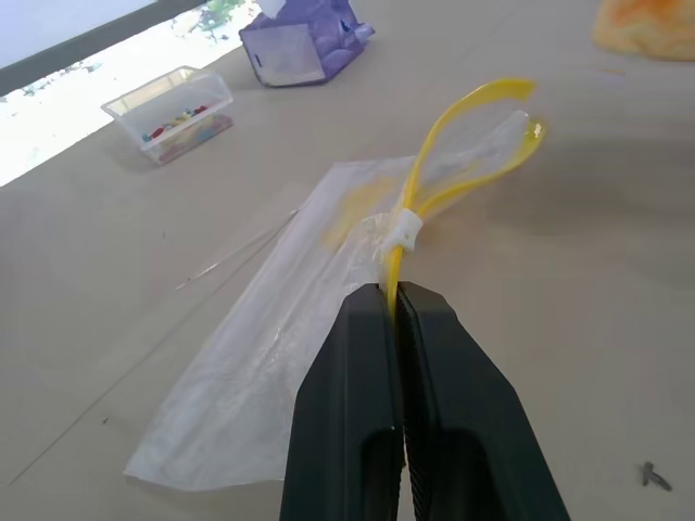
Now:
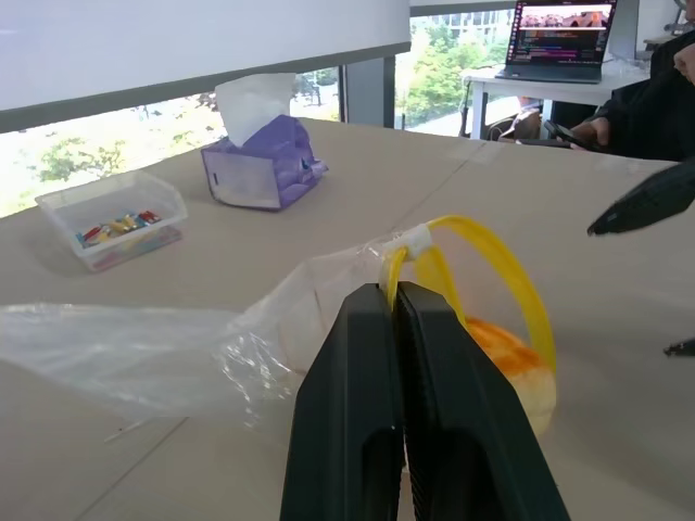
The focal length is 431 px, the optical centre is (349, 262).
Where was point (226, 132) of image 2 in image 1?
[260, 8]
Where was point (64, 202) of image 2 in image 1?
[127, 107]
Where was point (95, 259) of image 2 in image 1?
[159, 153]
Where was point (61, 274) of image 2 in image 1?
[134, 171]
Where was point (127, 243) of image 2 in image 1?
[185, 135]
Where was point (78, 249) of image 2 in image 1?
[142, 144]
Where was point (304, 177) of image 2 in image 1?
[346, 41]
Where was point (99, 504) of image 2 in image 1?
[174, 332]
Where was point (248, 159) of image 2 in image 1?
[283, 29]
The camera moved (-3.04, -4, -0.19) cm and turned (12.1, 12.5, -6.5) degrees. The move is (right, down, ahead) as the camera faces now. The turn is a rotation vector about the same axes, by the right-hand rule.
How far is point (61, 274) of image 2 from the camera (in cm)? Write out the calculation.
Same point in image 1: (134, 171)
Lens distortion: small
With the camera's turn undone = (134, 171) rotated by (-12.1, -12.5, 6.5) degrees = (18, 225)
Disparity in y = 225 − 274 = -49 px
Pixels from centre = 225 − 262 = -37 px
Depth = (focal length × move down − pixels from centre × move ahead) ÷ disparity = (431 × (-4) − (-37) × (-0.19)) ÷ (-49) = (-1724 − 7.03) ÷ (-49) = -1731.03 ÷ (-49) = 35.3 cm
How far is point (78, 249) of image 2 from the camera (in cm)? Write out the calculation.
Same point in image 1: (142, 144)
Lens distortion: small
With the camera's turn undone = (142, 144) rotated by (-12.1, -12.5, 6.5) degrees = (35, 198)
Disparity in y = 198 − 249 = -51 px
Pixels from centre = 198 − 262 = -64 px
Depth = (focal length × move down − pixels from centre × move ahead) ÷ disparity = (431 × (-4) − (-64) × (-0.19)) ÷ (-51) = (-1724 − 12.16) ÷ (-51) = -1736.16 ÷ (-51) = 34.0 cm
